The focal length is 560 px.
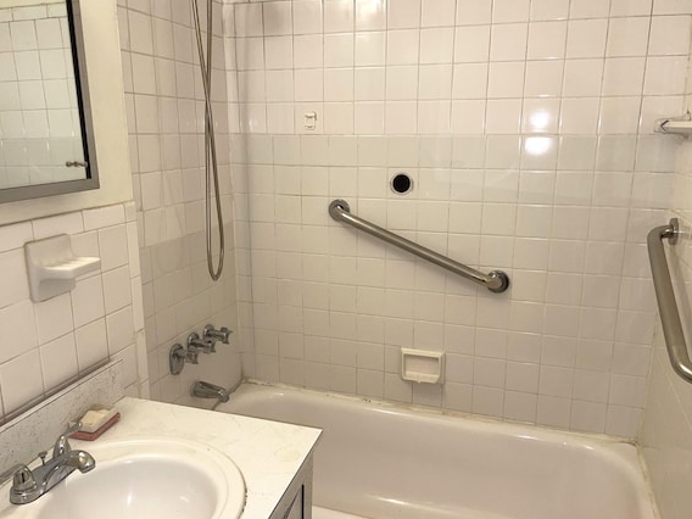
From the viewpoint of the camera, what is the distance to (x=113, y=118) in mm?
1232

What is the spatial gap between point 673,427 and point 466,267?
708 mm

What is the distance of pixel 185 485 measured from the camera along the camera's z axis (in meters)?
1.00

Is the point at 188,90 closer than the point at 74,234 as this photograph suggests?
No

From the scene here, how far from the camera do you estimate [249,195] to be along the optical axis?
2.01 metres

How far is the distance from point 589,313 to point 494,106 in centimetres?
71

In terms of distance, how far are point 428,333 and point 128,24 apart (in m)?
1.31

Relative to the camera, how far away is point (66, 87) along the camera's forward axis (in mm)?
1080

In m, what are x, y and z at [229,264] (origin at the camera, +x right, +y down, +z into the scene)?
(-0.43, 0.02, 2.04)

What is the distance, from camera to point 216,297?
1.94 metres

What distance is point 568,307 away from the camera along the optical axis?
5.87 ft

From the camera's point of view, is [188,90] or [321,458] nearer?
[188,90]

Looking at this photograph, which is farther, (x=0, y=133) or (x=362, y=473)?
(x=362, y=473)

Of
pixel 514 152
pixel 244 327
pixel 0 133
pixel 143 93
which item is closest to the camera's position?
pixel 0 133

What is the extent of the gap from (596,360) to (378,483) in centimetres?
86

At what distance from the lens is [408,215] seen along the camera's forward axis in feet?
6.13

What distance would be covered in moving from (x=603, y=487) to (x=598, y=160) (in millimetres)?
1008

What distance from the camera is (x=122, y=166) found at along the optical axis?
1.26 metres

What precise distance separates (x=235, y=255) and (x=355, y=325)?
1.70 ft

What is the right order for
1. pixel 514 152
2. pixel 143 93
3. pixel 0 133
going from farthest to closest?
pixel 514 152 → pixel 143 93 → pixel 0 133

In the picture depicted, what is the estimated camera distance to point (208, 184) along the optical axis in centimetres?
176

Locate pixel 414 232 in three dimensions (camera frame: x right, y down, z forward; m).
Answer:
(0.23, -0.09, 1.87)

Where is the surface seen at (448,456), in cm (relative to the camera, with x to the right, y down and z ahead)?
(36, 69, 194)
